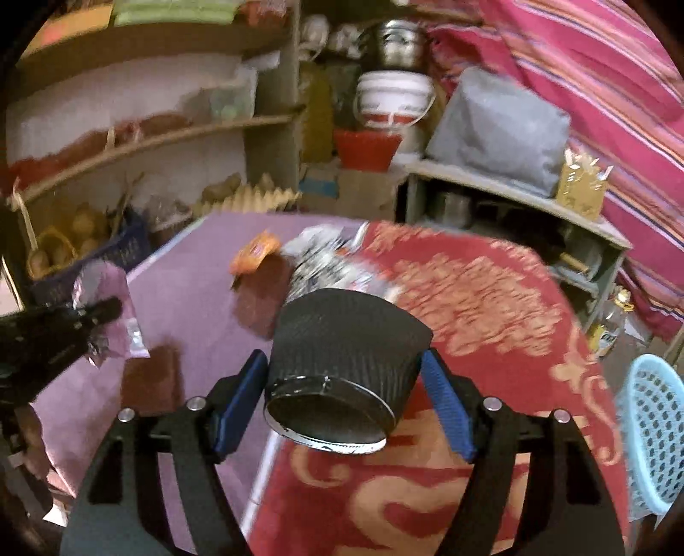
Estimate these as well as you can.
The distance from the camera to the black ribbed paper cup @ (342,351) is 102 millimetres.
The picture puts the red patterned cloth @ (492,300) at a depth of 299 millimetres.
The camera is separated from point (145,246) by 472 millimetres.
From the viewpoint of this photo, point (246,397) is 83 millimetres away.
The distance between the lens and point (327,133) is 902 millimetres.
The vector from point (324,128) to the red patterned cloth @ (492,300) has a length of 880 millimetres.
Given point (355,230) and point (399,137), the farther one from the lens is point (399,137).
